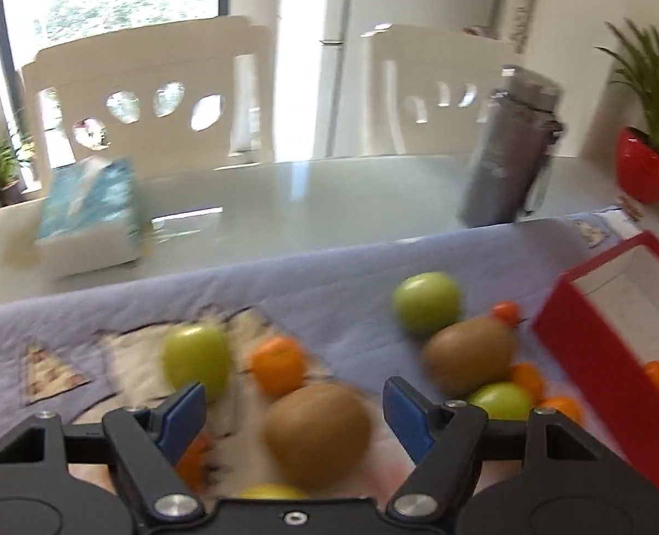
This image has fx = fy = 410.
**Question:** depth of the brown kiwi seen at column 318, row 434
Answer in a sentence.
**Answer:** Measured from the camera, the brown kiwi seen at column 318, row 434 is 201 millimeters away.

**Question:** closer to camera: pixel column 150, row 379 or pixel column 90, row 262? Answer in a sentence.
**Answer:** For pixel column 150, row 379 versus pixel column 90, row 262, closer to the camera is pixel column 150, row 379.

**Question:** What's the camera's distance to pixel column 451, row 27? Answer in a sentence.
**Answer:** Pixel column 451, row 27 has a depth from the camera of 978 millimeters.

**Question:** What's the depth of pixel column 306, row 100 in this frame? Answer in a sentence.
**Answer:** Measured from the camera, pixel column 306, row 100 is 1188 millimeters away.

